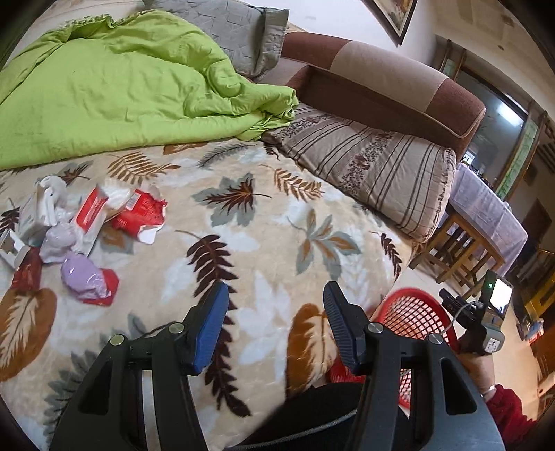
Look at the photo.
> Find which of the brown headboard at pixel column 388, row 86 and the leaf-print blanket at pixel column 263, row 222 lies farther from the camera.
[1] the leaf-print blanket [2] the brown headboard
2
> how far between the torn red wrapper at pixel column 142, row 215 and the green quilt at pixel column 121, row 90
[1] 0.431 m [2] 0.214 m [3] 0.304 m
1
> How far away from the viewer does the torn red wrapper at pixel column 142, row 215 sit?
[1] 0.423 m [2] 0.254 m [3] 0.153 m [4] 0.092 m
2
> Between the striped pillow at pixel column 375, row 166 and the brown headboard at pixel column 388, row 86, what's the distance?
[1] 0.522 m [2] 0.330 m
2
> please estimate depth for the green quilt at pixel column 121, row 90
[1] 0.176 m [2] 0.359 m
2
